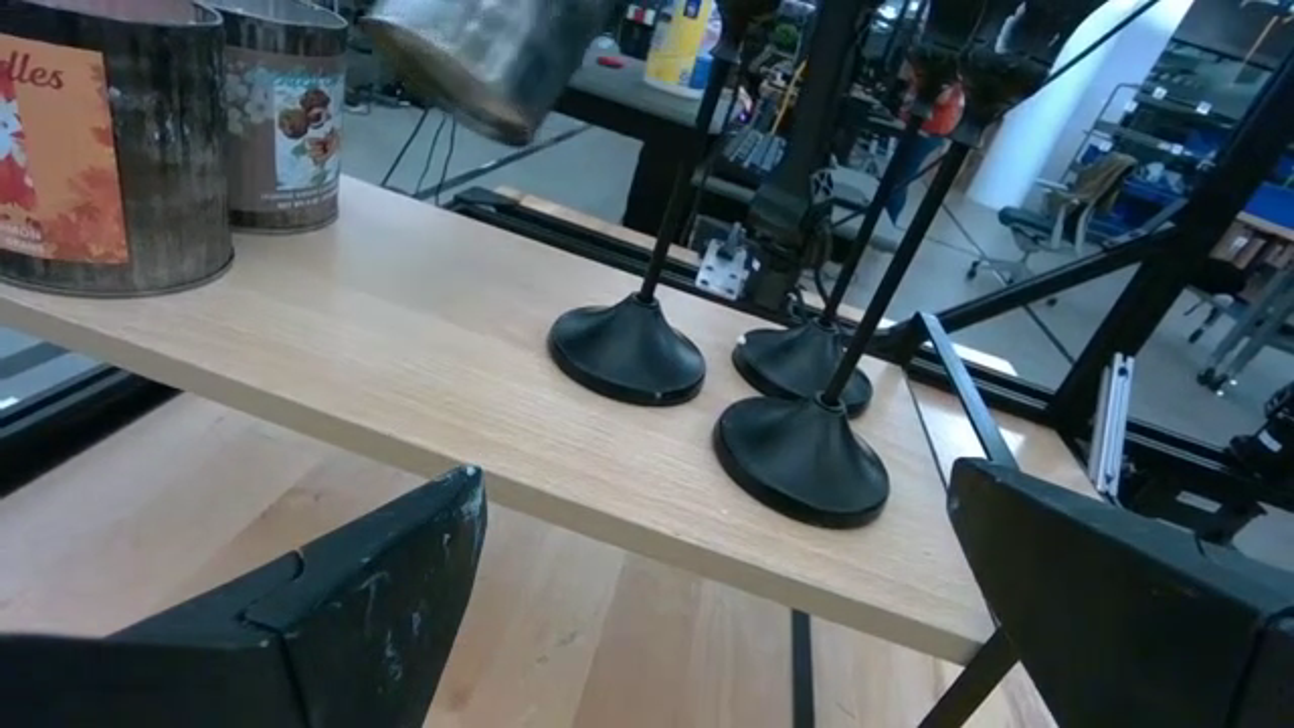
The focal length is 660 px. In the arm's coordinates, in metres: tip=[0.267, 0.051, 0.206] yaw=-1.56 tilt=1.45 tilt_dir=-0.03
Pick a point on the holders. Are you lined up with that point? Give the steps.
Holders: at (627, 354)
Where the gripper would land, going straight down: below the image
Gap right in the image: about -0.006 m
Gap up in the image: about 0.143 m
Image right, in the arm's axes = (cos(yaw), sin(yaw)) = (cos(-1.56), sin(-1.56)) = (0.011, -1.000)
Image up, in the arm's axes = (-sin(yaw), cos(yaw)) = (1.000, 0.011)
Move = gap right * image right + gap up * image up = -0.006 * (0.011, -1.000) + 0.143 * (1.000, 0.011) = (0.143, 0.008) m
Target = tip + move = (0.267, 0.051) + (0.143, 0.008) = (0.410, 0.059) m
Length of the move = sqrt(0.143^2 + 0.008^2) = 0.143 m
Lined up (within 0.02 m)? 0.143 >= 0.02, so no
